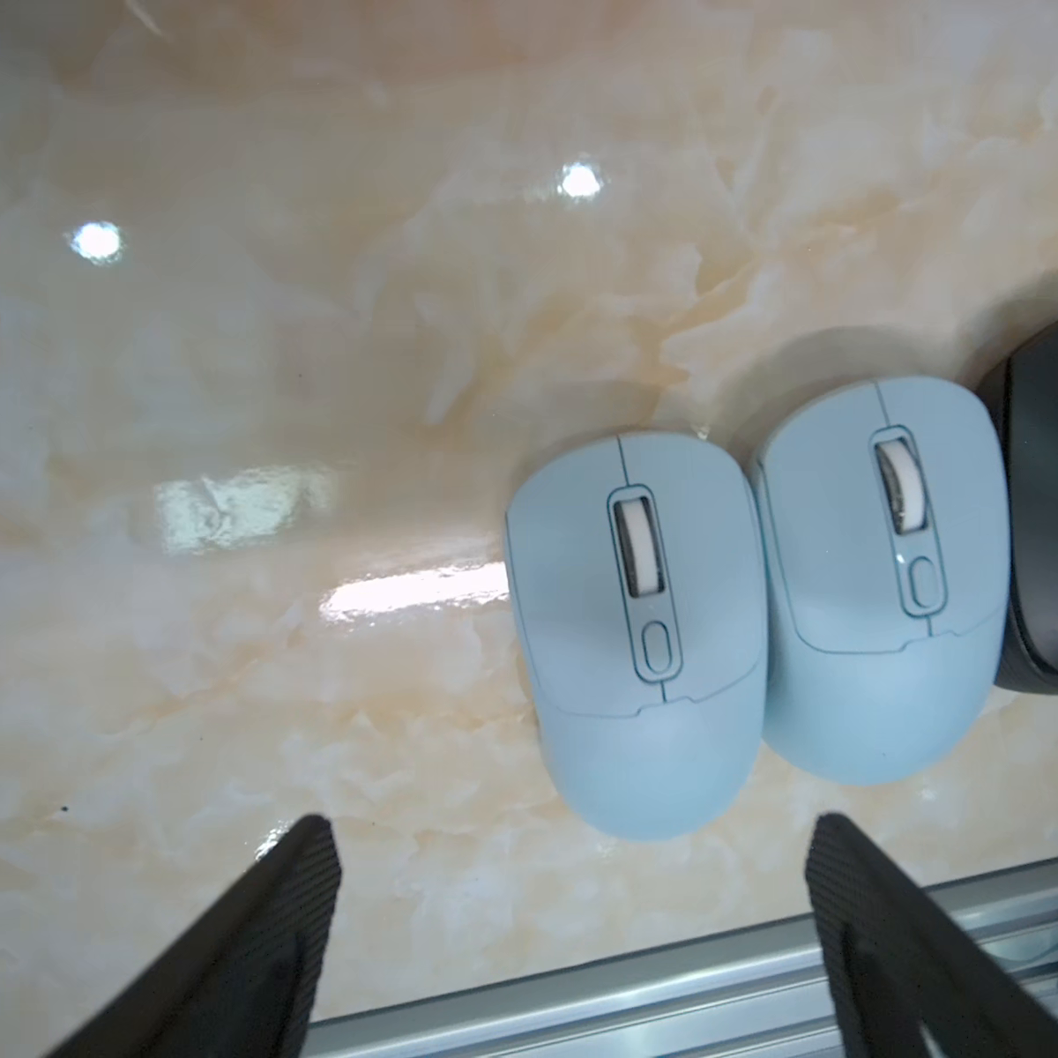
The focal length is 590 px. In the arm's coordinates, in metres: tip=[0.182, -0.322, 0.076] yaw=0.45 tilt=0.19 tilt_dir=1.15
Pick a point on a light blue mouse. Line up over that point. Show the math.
Light blue mouse: at (634, 531)
Spot straight below the gripper: (553, 704)
Gap right in the image ~ 0.019 m
Gap up in the image ~ 0.034 m
Image right, in the arm's axes = (cos(yaw), sin(yaw)) = (cos(0.45), sin(0.45)) = (0.900, 0.435)
Image up, in the arm's axes = (-sin(yaw), cos(yaw)) = (-0.435, 0.900)
Move = gap right * image right + gap up * image up = 0.019 * (0.900, 0.435) + 0.034 * (-0.435, 0.900) = (0.002, 0.039) m
Target = tip + move = (0.182, -0.322) + (0.002, 0.039) = (0.184, -0.283) m
Distance to move = sqrt(0.002**2 + 0.039**2) = 0.039 m
Lined up before moving (within 0.02 m)? 0.039 >= 0.02, so no
